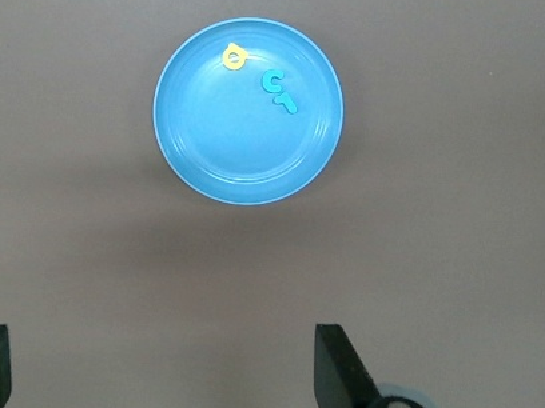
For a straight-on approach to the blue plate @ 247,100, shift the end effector 2.5 in right and 2.8 in up.
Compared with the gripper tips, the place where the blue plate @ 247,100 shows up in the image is higher.
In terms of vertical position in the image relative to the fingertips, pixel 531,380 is further down.
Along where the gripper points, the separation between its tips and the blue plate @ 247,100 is 15.7 in.
